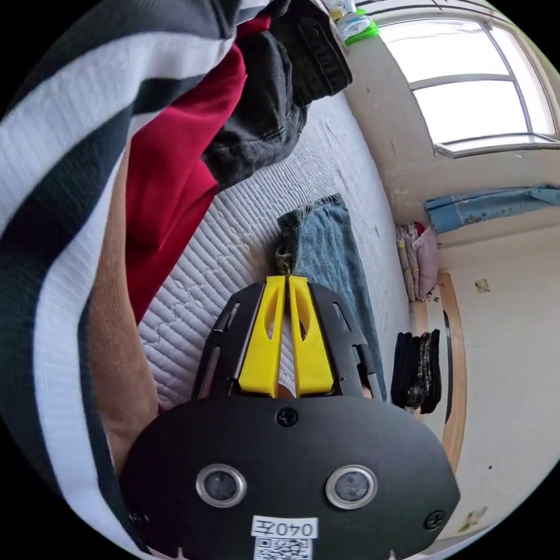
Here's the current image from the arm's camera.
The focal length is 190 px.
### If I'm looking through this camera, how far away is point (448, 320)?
About 52 inches

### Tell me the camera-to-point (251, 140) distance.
About 5 inches

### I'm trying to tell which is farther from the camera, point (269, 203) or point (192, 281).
Point (269, 203)

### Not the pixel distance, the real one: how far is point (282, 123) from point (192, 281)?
About 7 inches

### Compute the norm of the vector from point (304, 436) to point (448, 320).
About 83 inches

